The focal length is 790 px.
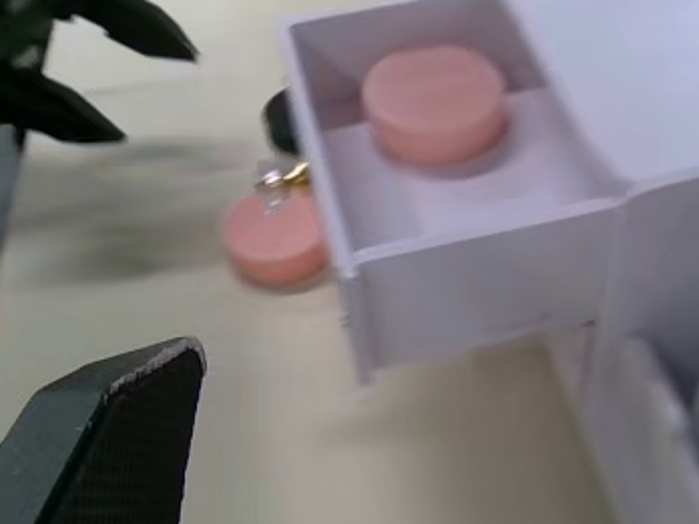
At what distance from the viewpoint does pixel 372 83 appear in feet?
0.998

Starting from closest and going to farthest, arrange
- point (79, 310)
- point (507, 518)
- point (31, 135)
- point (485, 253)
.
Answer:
1. point (485, 253)
2. point (507, 518)
3. point (79, 310)
4. point (31, 135)

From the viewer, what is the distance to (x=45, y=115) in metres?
0.401

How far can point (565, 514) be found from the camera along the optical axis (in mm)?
268

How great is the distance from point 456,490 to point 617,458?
0.059 m

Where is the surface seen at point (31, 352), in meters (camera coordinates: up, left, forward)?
(-0.040, 0.139, 0.354)

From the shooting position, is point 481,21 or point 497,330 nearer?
point 497,330

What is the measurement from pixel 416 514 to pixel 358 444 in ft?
0.121

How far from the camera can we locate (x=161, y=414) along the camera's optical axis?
3.41 inches

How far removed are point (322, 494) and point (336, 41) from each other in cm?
17.2

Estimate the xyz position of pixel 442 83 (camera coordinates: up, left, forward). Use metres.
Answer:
(0.067, -0.036, 0.300)

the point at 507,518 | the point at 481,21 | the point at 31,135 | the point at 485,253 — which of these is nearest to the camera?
the point at 485,253

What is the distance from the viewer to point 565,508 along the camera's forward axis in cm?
27.0

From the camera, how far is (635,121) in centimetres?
23.1

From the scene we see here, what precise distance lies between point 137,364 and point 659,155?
0.176m

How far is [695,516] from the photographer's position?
208 millimetres

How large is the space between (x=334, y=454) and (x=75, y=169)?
0.779ft

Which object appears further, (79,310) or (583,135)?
(79,310)

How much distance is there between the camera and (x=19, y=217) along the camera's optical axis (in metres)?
0.419

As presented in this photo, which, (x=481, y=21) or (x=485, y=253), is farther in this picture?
(x=481, y=21)

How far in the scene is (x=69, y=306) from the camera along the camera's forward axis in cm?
37.1

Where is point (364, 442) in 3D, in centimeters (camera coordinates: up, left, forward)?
(-6.9, -0.6, 29.9)

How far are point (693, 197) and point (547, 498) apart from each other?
12.3 cm
